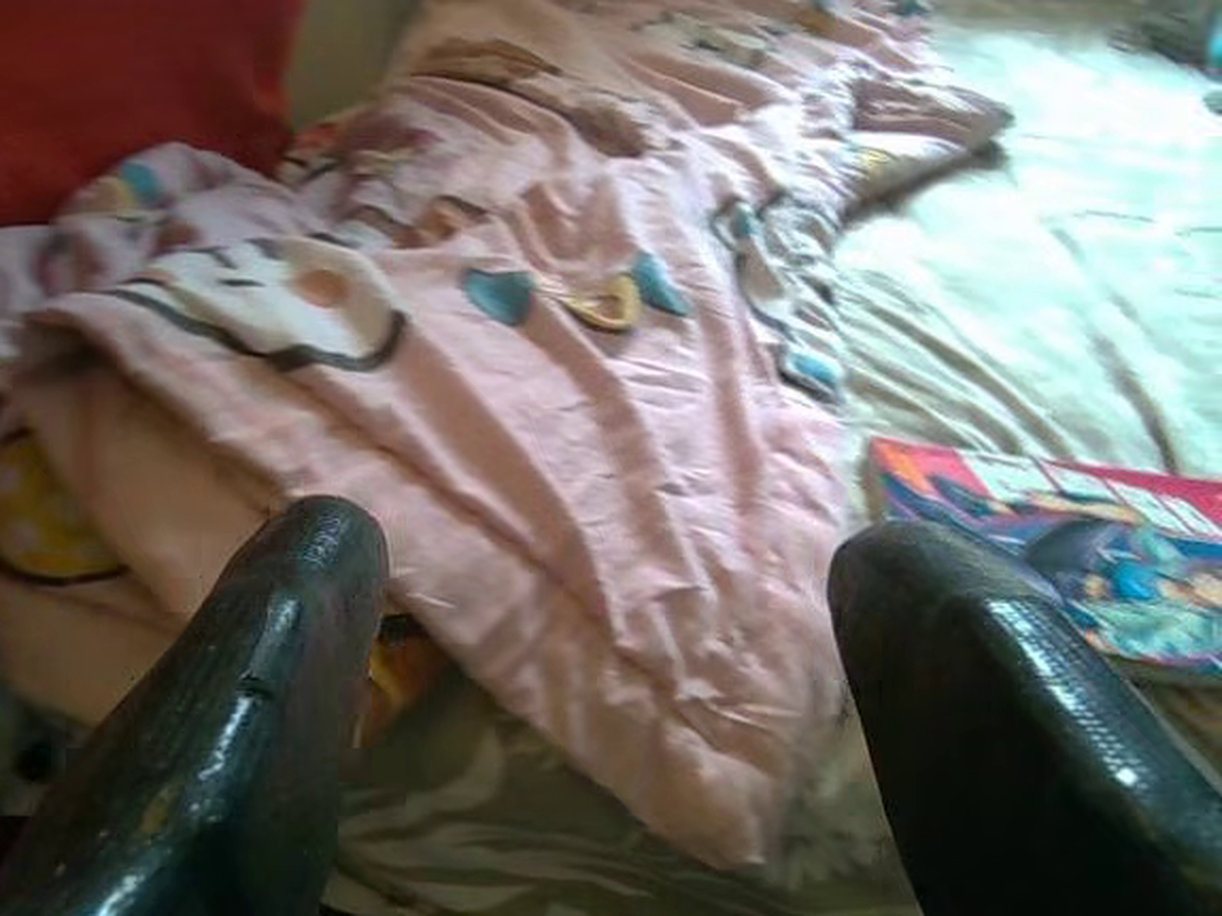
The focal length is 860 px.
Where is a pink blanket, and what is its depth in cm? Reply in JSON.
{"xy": [521, 317], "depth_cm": 47.3}
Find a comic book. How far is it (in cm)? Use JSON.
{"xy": [1125, 543], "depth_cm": 45.5}
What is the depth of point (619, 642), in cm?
36.9
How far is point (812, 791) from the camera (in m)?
0.381
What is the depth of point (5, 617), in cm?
33.5
